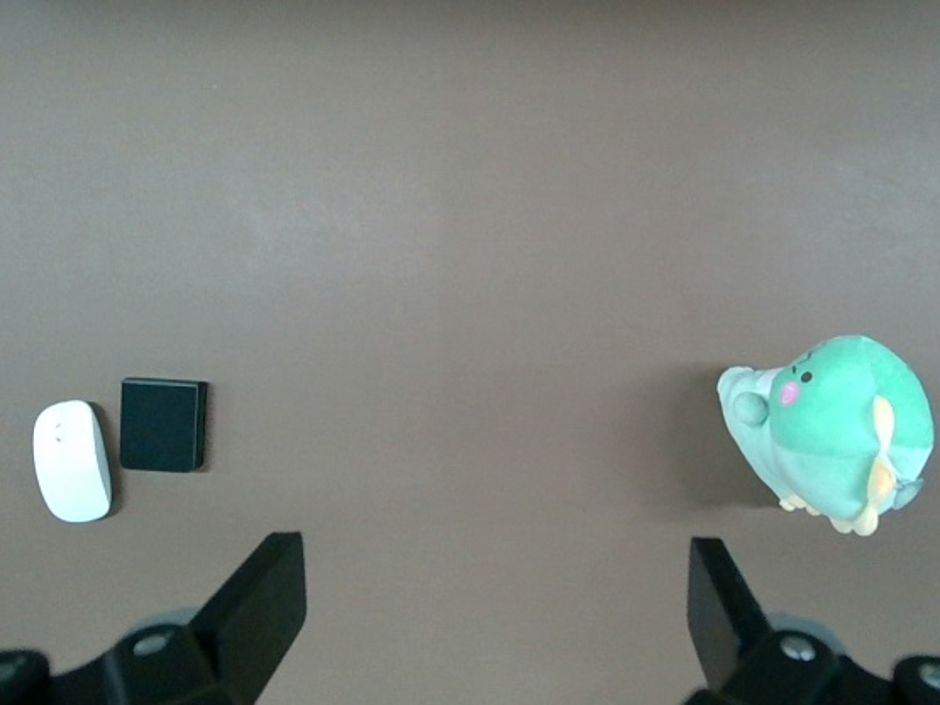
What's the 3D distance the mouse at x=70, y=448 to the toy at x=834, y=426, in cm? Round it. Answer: About 65 centimetres.
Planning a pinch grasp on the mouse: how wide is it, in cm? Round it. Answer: I'd estimate 6 centimetres.
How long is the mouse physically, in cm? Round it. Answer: Maybe 11 centimetres.
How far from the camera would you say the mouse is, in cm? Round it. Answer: Looks like 59 centimetres.
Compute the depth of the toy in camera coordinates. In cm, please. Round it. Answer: I'd estimate 42 centimetres.
